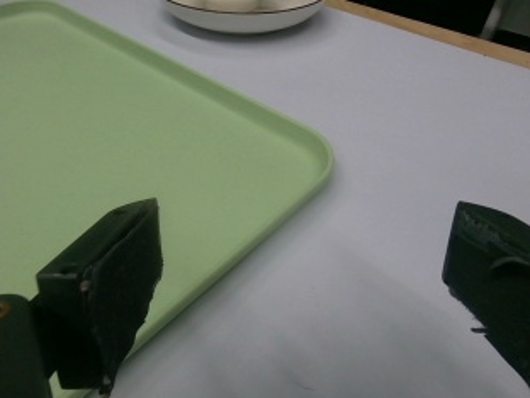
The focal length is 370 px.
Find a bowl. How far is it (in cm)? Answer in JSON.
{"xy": [276, 19], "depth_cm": 32.6}
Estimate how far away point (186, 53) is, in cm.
32.9
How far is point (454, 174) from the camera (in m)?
0.227
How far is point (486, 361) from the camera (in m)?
0.148
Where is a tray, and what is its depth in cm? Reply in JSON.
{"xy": [65, 125], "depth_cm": 24.6}
